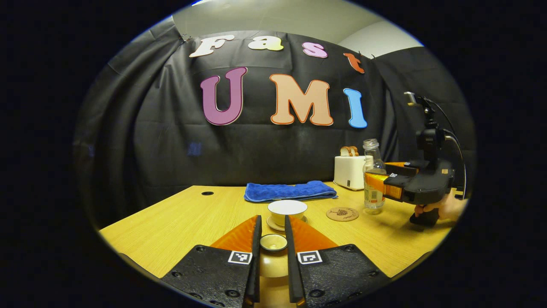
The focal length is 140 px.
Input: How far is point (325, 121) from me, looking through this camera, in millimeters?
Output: approximately 634 mm
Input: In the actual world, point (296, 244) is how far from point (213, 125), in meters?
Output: approximately 0.651 m
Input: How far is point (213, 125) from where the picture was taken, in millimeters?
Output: approximately 606 mm
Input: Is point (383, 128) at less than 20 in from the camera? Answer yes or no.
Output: no
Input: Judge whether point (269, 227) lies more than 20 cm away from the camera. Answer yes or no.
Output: yes
